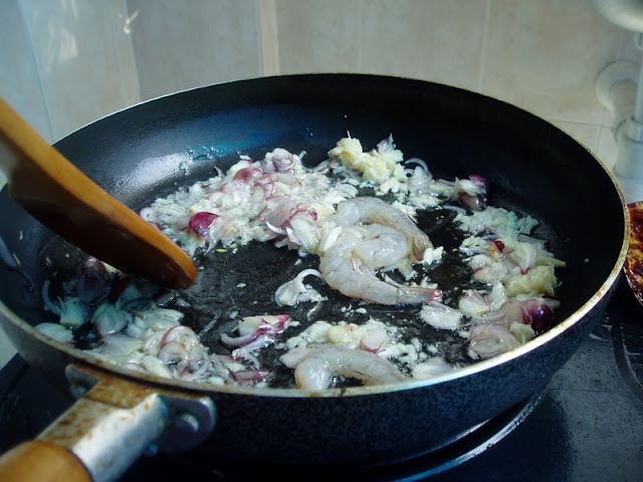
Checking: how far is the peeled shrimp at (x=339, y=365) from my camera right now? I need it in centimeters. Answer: Its depth is about 36.4cm.
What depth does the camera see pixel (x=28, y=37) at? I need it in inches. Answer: Somewhere near 20.8in.
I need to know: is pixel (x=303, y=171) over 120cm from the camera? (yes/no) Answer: No.
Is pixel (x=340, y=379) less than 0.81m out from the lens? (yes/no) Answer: Yes.
